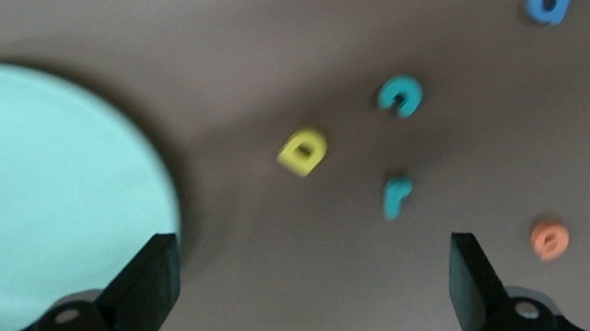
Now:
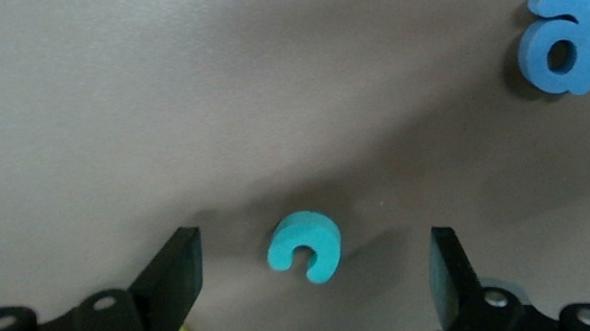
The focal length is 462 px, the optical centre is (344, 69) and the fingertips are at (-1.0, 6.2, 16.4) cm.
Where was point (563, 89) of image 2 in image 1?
[548, 20]
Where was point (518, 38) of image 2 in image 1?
out of view
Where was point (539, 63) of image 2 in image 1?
[537, 5]
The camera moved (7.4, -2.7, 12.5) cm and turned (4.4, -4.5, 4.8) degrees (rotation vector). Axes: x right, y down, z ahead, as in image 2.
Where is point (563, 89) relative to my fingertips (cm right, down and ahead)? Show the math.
In image 1: (548, 20)
Lens distortion: small
With the camera's turn undone = (548, 20) rotated by (-4.4, 4.5, -4.8) degrees = (588, 35)
Shift in y = 35 - 89 = -54 px
Pixels from centre = 35 - 69 = -34 px
Depth = (focal length * move down - pixels from centre * move ahead) / shift = (462 * (-2.7) - (-34) * 12.5) / (-54) = (-1247.4 - (-425)) / (-54) = -822.4 / (-54) = 15.2 cm
Right of the camera = (x - centre x) * depth / focal length = (563 - 344) * 15.2 / 462 = 7.2 cm
Down from the camera = (y - centre y) * depth / focal length = (89 - 69) * 15.2 / 462 = 0.7 cm
Offset = (right, down, depth) - fingertips = (7.2, 0.7, 15.2) - (-1.0, 6.2, 16.4) = (8.2, -5.5, -1.2) cm
Would closing now pinch that exact spot? no
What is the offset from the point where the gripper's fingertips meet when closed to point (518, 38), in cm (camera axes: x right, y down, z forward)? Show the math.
In image 1: out of view, so can't triangulate
Estimated depth: about 15.1 cm
Right of the camera = (x - centre x) * depth / focal length = (518 - 344) * 15.1 / 462 = 5.7 cm
Down from the camera = (y - centre y) * depth / focal length = (38 - 69) * 15.1 / 462 = -1.0 cm
Offset = (right, down, depth) - fingertips = (5.7, -1.0, 15.1) - (-1.0, 6.2, 16.4) = (6.7, -7.2, -1.3) cm
Would closing now pinch that exact spot? no
